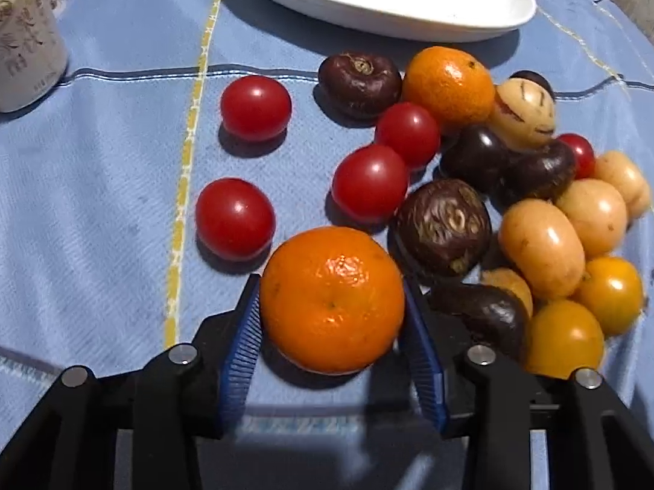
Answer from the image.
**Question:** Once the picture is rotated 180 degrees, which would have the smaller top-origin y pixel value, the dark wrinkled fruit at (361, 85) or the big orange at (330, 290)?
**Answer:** the big orange

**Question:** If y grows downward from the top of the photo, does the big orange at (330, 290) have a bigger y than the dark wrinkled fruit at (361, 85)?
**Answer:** yes

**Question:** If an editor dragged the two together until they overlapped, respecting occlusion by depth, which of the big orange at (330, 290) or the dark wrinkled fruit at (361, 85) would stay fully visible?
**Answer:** the big orange

